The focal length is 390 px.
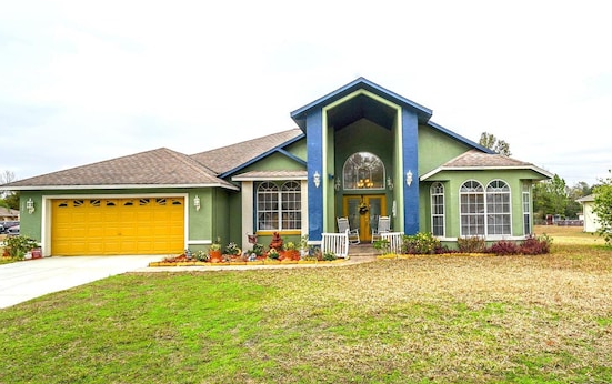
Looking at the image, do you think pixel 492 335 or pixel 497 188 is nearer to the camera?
pixel 492 335

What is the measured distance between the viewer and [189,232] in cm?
1378

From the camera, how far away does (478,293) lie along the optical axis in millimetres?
7157

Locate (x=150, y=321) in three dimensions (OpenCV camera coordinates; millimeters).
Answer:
(-2324, 1931, 5757)

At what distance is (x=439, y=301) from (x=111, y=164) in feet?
44.9

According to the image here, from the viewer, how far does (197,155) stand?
20.1m

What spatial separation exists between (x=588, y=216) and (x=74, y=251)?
3275 centimetres

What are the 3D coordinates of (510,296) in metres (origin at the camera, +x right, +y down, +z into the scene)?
(3.58, 1.84, 6.89)

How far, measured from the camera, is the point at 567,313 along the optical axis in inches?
231

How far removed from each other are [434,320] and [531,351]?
1.34m

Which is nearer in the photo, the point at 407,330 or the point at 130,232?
the point at 407,330

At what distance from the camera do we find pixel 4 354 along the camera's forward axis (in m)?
4.47

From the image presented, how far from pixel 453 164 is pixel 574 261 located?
4631 millimetres

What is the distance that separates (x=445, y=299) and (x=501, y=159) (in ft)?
29.9

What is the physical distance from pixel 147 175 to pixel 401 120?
9625 mm

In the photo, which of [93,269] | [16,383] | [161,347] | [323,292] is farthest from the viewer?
[93,269]

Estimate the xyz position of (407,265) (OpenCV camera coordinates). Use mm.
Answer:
(2818, 2060, 10911)

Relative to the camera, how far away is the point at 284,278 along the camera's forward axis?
30.9ft

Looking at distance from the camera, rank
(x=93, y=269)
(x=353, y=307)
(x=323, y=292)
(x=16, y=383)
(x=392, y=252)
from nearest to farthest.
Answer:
(x=16, y=383) → (x=353, y=307) → (x=323, y=292) → (x=93, y=269) → (x=392, y=252)

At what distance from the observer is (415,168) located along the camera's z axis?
1404 centimetres

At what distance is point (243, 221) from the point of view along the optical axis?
598 inches

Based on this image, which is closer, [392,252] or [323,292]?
[323,292]

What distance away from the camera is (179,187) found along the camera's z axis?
1367cm
